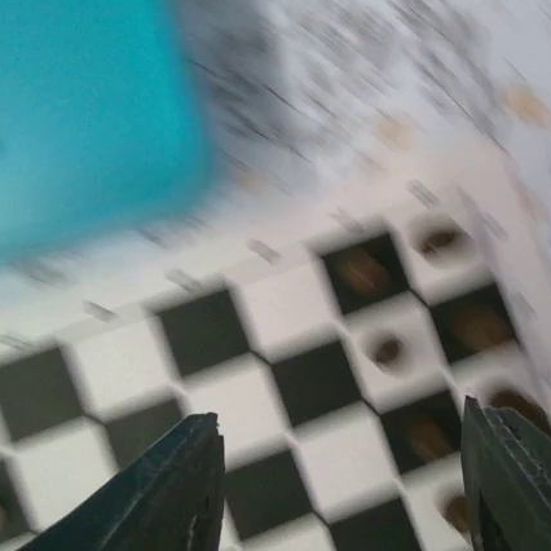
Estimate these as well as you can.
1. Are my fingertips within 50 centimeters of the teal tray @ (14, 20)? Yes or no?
yes
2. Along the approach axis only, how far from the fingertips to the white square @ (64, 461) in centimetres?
9.5
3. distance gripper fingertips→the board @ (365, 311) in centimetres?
15.0
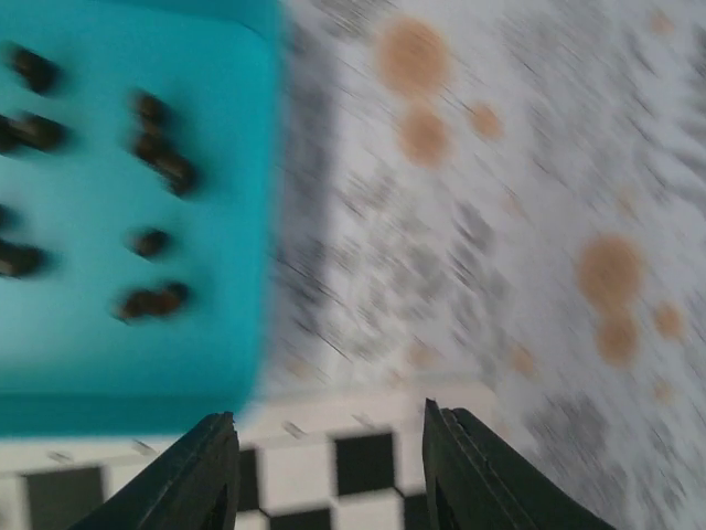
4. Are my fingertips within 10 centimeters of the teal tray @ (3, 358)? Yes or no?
no
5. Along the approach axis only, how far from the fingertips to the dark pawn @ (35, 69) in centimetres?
13.7
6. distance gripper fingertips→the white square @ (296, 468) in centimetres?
16.8
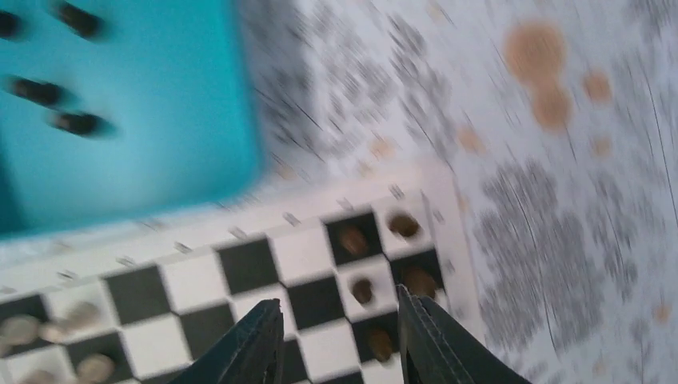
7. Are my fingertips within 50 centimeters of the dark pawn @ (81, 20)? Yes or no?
yes
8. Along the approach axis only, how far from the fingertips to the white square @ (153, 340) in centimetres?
9.0
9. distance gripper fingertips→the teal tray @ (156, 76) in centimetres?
20.0
